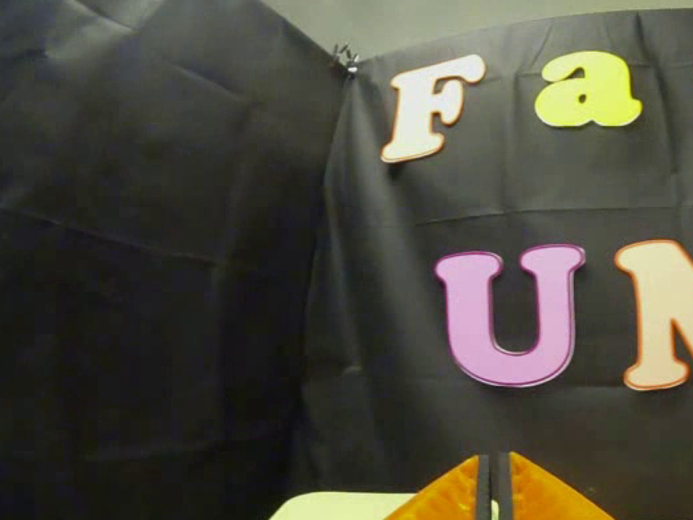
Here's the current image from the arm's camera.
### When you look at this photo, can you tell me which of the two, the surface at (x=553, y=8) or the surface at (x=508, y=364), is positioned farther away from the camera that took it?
surface at (x=553, y=8)

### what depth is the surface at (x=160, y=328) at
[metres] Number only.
0.65

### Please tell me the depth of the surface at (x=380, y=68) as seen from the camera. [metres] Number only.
1.09

